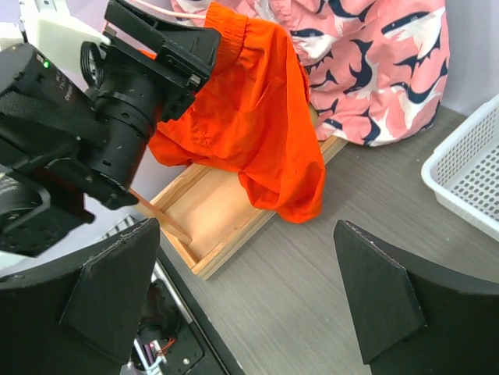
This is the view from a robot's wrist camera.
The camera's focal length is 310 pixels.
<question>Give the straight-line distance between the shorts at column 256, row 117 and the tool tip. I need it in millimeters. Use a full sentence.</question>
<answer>From the end effector fingertips to the shorts at column 256, row 117 it is 290 mm.</answer>
